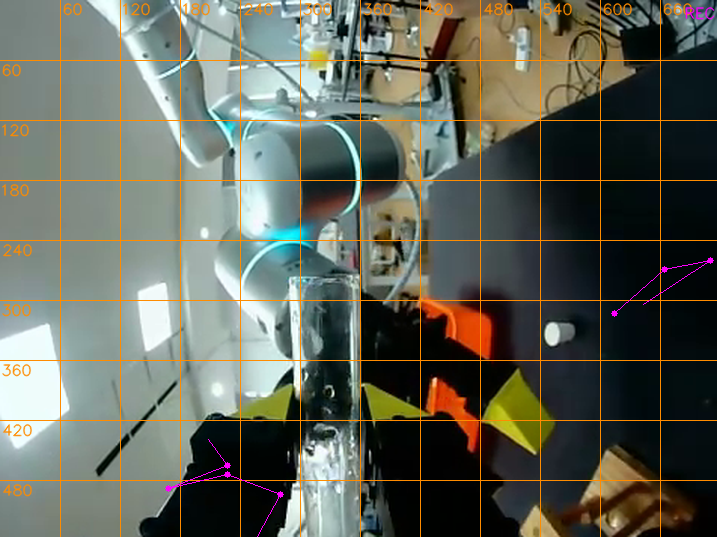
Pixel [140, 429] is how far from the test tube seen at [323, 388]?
10.3 ft
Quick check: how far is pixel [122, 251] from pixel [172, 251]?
3.5 ft
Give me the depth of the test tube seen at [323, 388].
0.4 ft
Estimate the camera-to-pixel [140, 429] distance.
7.0 ft
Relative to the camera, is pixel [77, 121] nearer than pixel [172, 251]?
yep
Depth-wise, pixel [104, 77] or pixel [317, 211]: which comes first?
pixel [317, 211]
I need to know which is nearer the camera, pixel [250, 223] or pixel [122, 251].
pixel [250, 223]
